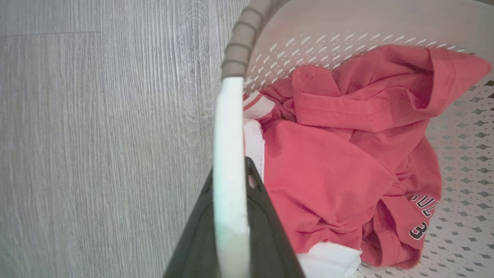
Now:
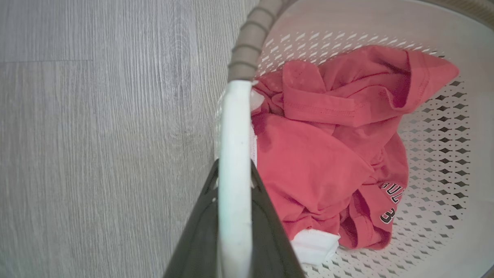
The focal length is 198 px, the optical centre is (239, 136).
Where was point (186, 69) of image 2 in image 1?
[204, 42]
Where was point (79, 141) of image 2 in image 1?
[86, 123]
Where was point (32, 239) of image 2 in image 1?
[38, 229]
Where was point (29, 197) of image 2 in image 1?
[34, 183]
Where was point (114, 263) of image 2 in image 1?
[125, 258]
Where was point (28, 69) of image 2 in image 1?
[31, 43]
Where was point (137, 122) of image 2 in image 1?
[149, 102]
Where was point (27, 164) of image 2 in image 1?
[31, 147]
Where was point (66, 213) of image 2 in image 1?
[73, 203]
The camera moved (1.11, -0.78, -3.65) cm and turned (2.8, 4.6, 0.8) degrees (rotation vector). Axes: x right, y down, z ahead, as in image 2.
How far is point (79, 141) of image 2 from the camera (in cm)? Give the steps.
Same point in image 1: (86, 123)
Lens distortion: small
Without the rotation = (86, 123) rotated by (-2.8, -4.6, -0.8) degrees = (59, 135)
Disparity in x = 59 - 79 = -20 px
Pixels from centre = 59 - 239 = -180 px
Depth = (focal length * move right - pixels from centre * move ahead) / disparity = (198 * 1.11 - (-180) * (-3.65)) / (-20) = (219.78 - 657) / (-20) = -437.22 / (-20) = 21.9 cm
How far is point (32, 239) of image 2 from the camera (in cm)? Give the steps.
Same point in image 1: (38, 229)
Lens distortion: too large to triangulate
Depth by eye ~ 20.4 cm
